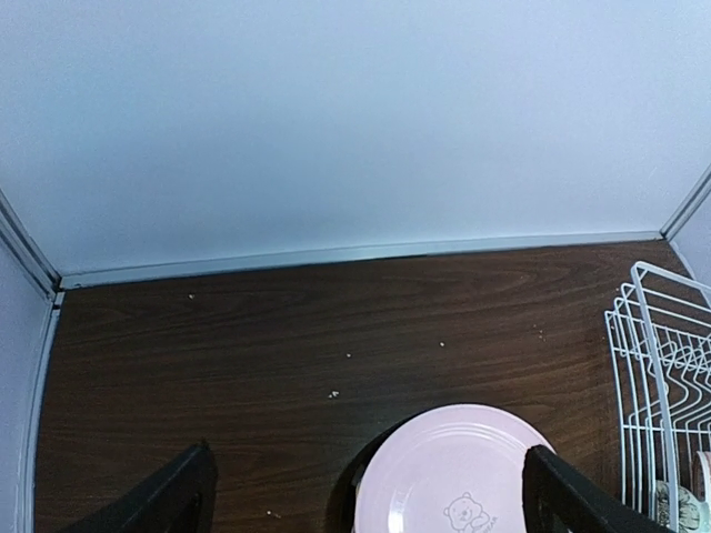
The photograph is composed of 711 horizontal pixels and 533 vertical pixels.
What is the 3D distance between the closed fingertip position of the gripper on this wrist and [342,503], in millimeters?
271

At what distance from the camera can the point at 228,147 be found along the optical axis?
0.356 metres

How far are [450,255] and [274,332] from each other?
0.262 metres

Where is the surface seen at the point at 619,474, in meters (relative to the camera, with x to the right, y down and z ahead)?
(0.307, 0.238, 0.337)

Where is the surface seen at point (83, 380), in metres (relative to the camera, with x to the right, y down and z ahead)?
(-0.329, 0.120, 0.341)

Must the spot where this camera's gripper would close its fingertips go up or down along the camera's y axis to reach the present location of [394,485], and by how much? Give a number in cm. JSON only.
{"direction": "down", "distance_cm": 11.5}

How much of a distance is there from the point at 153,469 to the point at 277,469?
129mm

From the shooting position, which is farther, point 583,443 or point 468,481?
point 583,443

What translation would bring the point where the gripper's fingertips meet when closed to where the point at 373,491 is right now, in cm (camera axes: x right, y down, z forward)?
(0.6, 11.1, 16.3)

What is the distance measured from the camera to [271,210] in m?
0.436

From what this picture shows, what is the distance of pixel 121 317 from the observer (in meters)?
0.398

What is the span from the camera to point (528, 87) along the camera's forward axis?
1.183 ft

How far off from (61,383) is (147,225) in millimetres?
224

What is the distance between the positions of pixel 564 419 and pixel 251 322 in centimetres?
38.9

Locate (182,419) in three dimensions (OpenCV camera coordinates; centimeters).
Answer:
(-19.0, 14.7, 33.9)

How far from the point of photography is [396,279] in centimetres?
47.9

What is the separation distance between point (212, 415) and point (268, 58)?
0.354 meters

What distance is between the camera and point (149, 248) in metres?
0.434

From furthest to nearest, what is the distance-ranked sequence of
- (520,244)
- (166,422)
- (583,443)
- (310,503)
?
(520,244) → (583,443) → (166,422) → (310,503)

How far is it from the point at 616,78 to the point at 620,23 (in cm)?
7.7

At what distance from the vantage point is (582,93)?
1.222 ft

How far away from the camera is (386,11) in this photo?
27.8cm

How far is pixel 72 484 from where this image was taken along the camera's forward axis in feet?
0.882

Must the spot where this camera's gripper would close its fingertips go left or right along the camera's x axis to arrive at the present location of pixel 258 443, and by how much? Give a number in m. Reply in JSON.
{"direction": "left", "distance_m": 0.107}

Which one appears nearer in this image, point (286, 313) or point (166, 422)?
point (166, 422)

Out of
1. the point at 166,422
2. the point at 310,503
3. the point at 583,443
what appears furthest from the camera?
the point at 583,443
